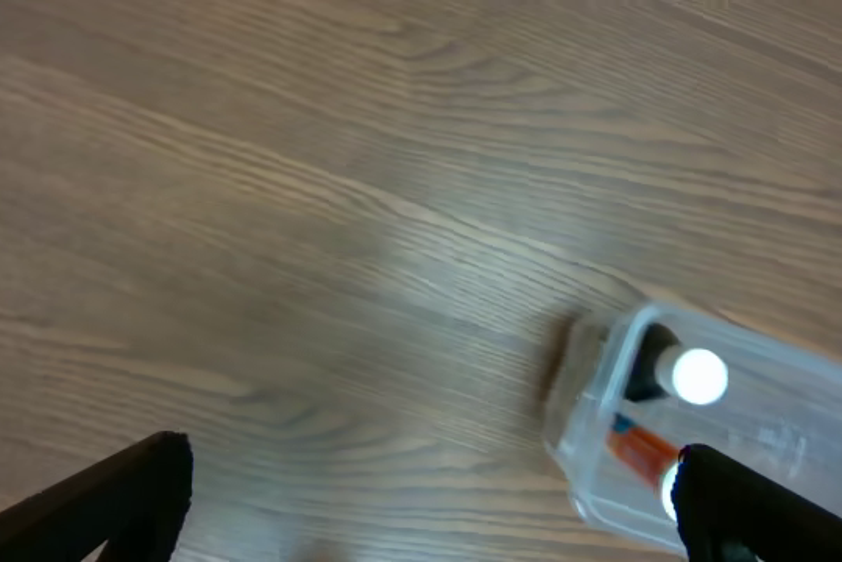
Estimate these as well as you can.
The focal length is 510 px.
Looking at the white cap at x=689, y=369, how wide is it, in meters? Answer in JSON.
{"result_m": 0.037}
The container at x=808, y=419 and the white cap at x=689, y=369: which is further from the camera? Answer in JSON.
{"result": "container"}
how far away is the container at x=808, y=419 from the white cap at x=689, y=369
Give it in meters. Answer in JSON.
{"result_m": 0.216}
